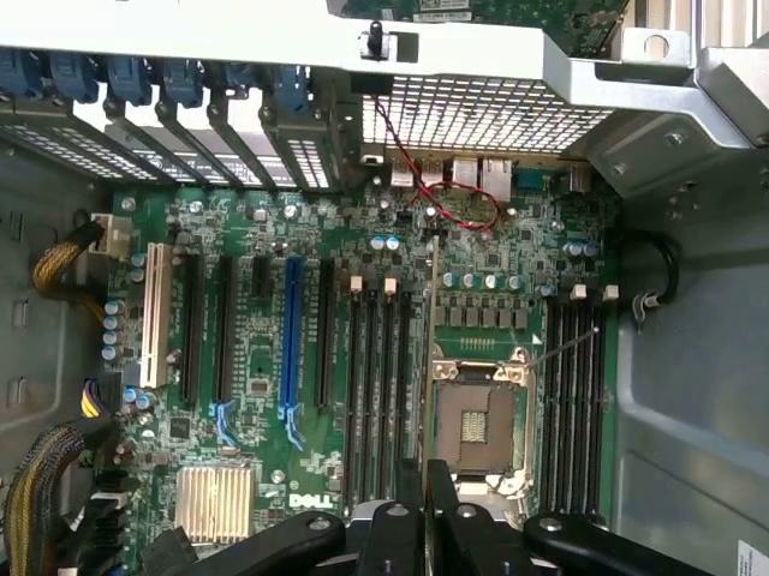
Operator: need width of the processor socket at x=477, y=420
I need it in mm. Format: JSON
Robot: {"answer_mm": 49}
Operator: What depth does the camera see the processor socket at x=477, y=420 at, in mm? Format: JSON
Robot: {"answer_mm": 298}
